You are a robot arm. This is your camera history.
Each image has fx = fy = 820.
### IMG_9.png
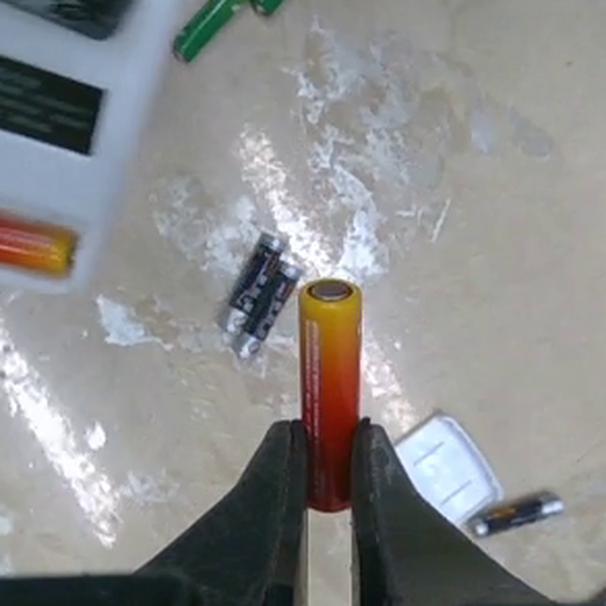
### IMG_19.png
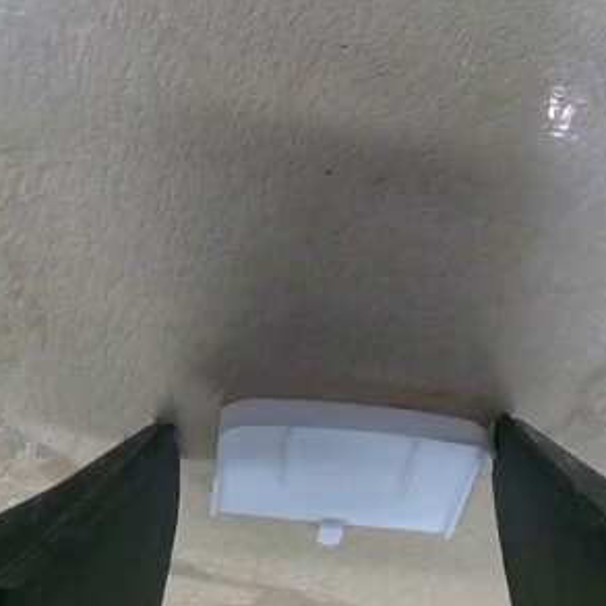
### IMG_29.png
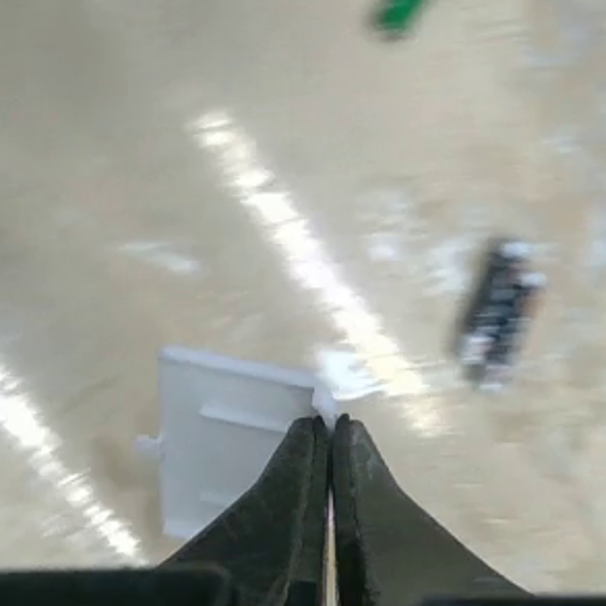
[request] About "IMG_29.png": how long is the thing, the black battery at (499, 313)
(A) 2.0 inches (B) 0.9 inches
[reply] (A) 2.0 inches
